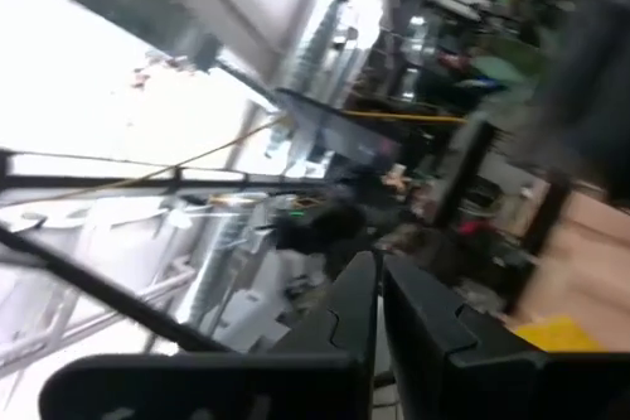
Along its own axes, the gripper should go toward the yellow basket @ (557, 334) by 20 cm right and 22 cm down.
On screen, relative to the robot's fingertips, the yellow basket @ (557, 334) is lower.
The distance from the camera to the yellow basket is 41 cm.
